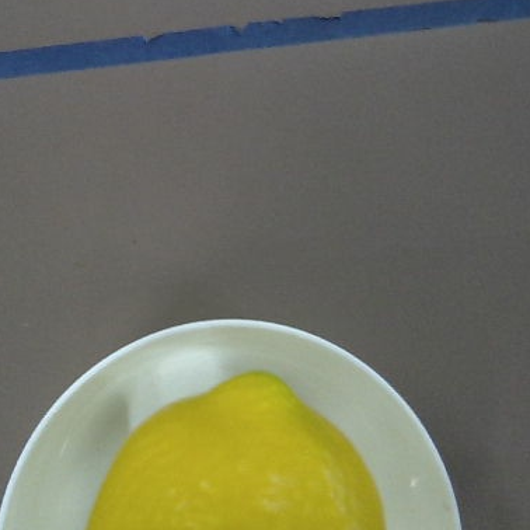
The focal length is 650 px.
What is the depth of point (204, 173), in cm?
22.1
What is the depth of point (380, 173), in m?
0.22
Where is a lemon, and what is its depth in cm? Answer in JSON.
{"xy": [234, 476], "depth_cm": 15.7}
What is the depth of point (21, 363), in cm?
21.5
